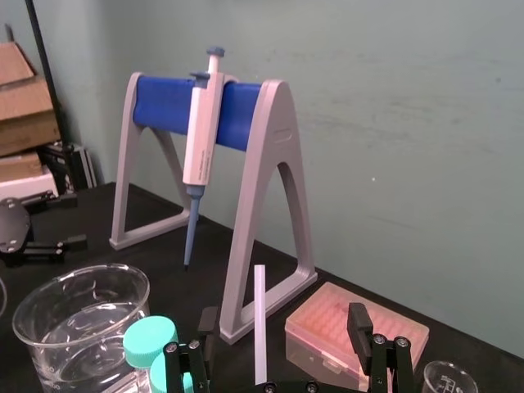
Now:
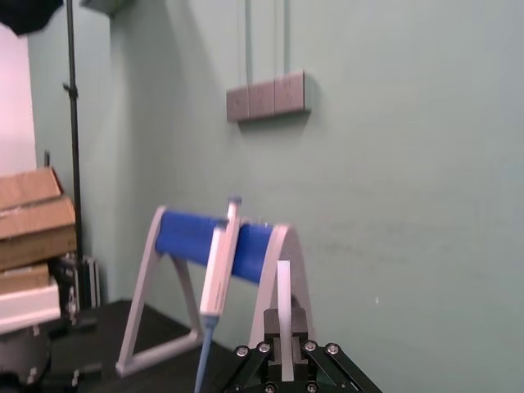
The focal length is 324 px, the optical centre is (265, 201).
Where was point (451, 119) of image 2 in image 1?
out of view
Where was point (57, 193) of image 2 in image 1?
[30, 74]
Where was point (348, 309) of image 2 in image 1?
[343, 189]
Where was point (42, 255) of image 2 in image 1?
[30, 144]
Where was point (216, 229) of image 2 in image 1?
[195, 87]
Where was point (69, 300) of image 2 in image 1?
[66, 187]
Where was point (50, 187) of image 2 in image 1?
[20, 67]
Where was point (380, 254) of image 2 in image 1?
[382, 130]
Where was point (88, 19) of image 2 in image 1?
out of view
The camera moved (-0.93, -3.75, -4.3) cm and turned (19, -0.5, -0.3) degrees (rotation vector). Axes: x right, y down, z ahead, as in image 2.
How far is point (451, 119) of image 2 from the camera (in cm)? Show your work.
Match in image 1: out of view, so can't triangulate
Depth by eye ≈ 58.7 cm
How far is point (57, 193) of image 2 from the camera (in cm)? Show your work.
Match in image 1: (30, 74)
Lens distortion: small
Without the rotation = (30, 74) rotated by (-19, 0.5, 0.3) degrees = (50, 187)
Shift in x = 50 − 57 = -7 px, too small to triangulate
Depth by eye ≈ 165.0 cm
